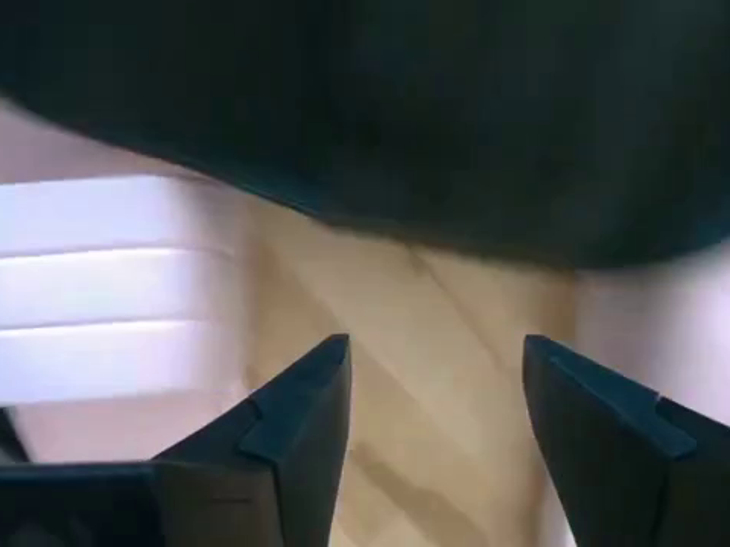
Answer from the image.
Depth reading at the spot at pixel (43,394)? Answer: 17.2 cm
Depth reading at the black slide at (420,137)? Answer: 17.6 cm
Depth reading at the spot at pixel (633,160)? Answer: 17.3 cm
